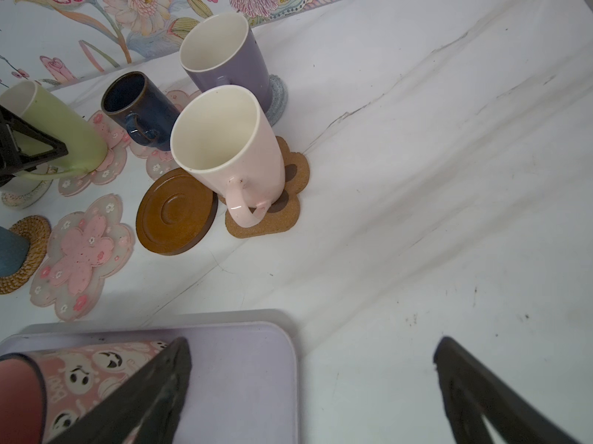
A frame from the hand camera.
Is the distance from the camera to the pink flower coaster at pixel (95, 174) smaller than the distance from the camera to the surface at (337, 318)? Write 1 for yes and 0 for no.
0
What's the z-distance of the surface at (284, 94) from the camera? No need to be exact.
Roughly 34 cm from the viewpoint.
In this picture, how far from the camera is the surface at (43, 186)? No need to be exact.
Around 42 cm.
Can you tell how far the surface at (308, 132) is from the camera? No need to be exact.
Looks like 31 cm.
